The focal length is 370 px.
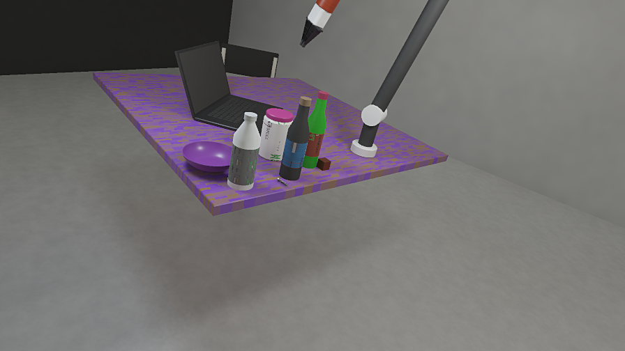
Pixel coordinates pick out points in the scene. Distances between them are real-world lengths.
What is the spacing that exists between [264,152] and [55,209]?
154.3 cm

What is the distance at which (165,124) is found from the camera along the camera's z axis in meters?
1.20

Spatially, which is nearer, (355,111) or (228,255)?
(355,111)

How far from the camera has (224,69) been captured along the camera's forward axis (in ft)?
5.05

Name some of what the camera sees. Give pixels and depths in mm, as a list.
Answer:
- bottle [296,143]: 998 mm
- laptop [214,89]: 1439 mm
- cube [324,164]: 1141 mm
- bowl [208,155]: 1058 mm

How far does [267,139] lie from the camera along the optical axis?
3.612ft

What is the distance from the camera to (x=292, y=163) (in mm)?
1025

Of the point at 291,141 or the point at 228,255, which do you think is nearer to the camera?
the point at 291,141

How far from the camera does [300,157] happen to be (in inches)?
40.32

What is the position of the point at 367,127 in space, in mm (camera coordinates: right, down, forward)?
(191, -167, 1292)

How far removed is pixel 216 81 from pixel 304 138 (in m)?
0.64

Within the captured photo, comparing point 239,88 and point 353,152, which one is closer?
point 353,152

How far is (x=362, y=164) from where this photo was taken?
1.27m

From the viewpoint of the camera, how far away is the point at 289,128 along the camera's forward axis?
100.0 centimetres

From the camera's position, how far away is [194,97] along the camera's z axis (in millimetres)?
1284

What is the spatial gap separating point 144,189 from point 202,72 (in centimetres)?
129.1

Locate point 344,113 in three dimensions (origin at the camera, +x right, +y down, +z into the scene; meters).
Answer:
(0.148, -0.289, 1.750)

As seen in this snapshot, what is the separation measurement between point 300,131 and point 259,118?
1.508ft
